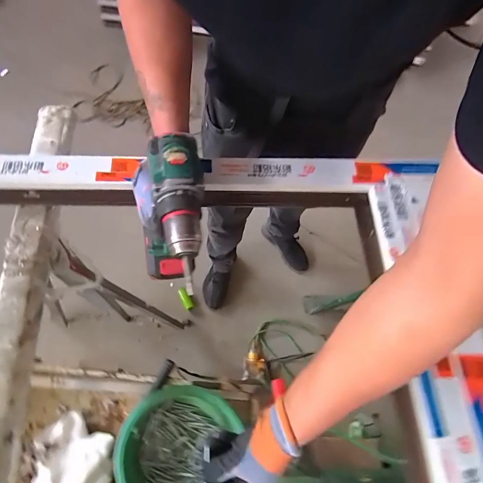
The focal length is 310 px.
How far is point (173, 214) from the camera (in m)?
0.359
